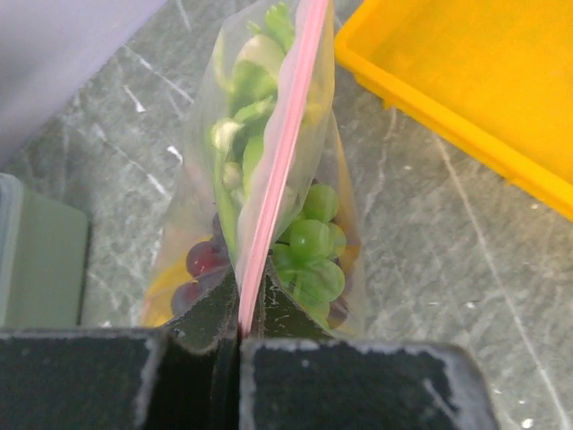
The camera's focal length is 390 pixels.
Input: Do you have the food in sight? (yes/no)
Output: Yes
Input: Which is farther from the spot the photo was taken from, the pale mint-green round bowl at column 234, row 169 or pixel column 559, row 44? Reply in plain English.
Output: This photo doesn't show any pale mint-green round bowl.
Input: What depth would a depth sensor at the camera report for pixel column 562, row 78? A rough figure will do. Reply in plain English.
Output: Looks like 34cm.
